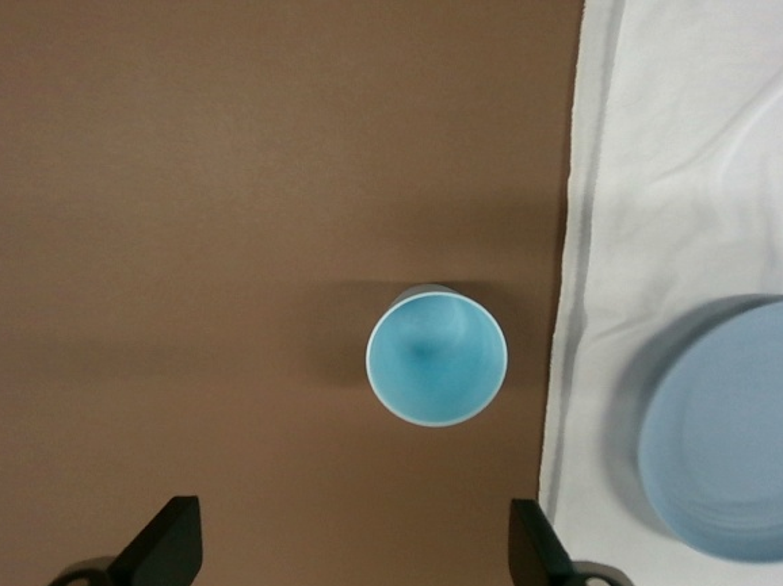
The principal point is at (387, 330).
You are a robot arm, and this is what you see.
If the camera's axes are x forward, y left, z up, what are the coordinates of the blue cup relative to the camera, in inches? Answer: [14.1, -1.3, -0.6]
